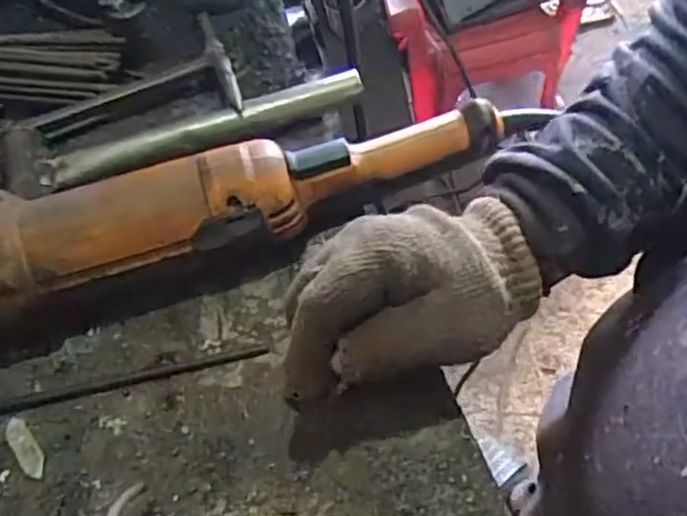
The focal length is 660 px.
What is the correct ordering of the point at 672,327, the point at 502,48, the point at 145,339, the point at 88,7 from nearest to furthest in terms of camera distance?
the point at 672,327 → the point at 145,339 → the point at 88,7 → the point at 502,48

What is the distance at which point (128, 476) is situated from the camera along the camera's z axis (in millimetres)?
352

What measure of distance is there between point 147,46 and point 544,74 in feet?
3.99

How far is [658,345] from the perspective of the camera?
0.27 m

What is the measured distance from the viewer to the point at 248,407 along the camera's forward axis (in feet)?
1.20

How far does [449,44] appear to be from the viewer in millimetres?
1421

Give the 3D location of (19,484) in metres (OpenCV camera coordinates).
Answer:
(-0.173, 0.121, 0.354)

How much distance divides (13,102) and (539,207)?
0.37 m

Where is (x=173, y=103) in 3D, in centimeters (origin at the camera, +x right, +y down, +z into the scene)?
(-12.4, -11.2, 48.0)

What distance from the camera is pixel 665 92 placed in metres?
0.31

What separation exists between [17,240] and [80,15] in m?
0.25

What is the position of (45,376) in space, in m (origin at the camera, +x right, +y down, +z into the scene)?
(-0.173, 0.069, 0.385)

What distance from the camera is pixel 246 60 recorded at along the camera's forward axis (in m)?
0.48

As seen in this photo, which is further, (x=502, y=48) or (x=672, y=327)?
(x=502, y=48)

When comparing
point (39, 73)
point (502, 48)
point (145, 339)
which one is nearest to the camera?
point (145, 339)

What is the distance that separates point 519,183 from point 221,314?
18.6cm

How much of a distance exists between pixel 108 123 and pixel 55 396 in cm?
20.0

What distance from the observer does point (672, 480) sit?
233 millimetres

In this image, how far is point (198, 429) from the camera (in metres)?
0.36

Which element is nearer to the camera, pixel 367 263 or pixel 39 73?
pixel 367 263

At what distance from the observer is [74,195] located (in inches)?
14.20

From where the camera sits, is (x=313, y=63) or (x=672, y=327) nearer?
(x=672, y=327)
